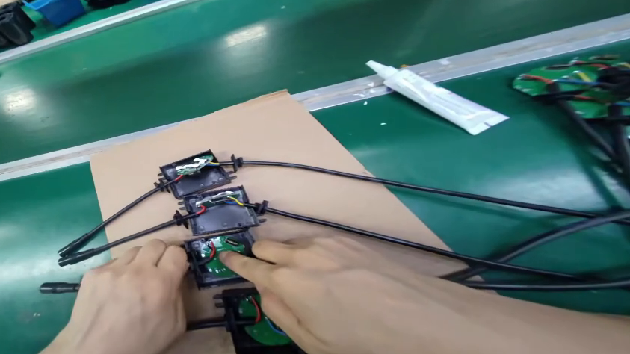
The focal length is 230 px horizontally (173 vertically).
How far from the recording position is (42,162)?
7.91 inches

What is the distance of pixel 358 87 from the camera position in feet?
1.156

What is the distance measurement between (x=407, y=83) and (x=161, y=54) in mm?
400

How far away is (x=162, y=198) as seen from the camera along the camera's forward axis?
0.759ft

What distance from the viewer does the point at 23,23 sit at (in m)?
0.258

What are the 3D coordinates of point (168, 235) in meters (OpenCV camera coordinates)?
(-0.138, 0.089, 0.225)

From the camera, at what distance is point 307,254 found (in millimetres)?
182

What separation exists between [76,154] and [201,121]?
19.3 cm

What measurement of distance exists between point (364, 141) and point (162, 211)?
0.244 meters

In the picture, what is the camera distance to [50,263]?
17.5 centimetres

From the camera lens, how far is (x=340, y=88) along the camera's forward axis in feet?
1.159

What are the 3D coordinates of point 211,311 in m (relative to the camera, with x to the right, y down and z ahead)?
(-0.083, 0.161, 0.216)

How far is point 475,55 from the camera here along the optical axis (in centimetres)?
40.0

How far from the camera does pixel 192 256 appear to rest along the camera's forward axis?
8.03 inches

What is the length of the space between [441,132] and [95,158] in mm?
399

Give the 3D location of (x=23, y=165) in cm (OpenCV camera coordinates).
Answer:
(-38.9, -0.9, 19.0)
